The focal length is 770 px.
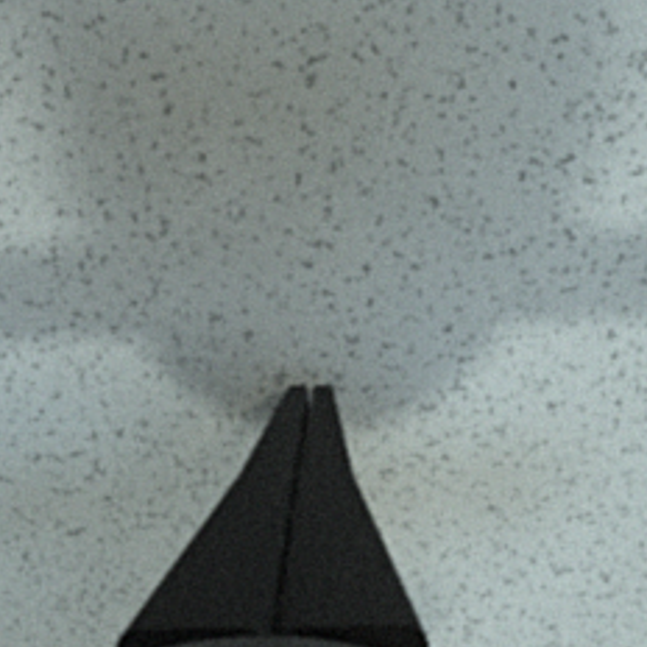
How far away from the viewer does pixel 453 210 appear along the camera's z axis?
0.127m

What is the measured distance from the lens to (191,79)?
0.117m

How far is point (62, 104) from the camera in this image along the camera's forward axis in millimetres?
119

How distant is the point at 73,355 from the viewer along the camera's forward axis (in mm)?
142

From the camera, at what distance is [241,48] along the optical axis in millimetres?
114
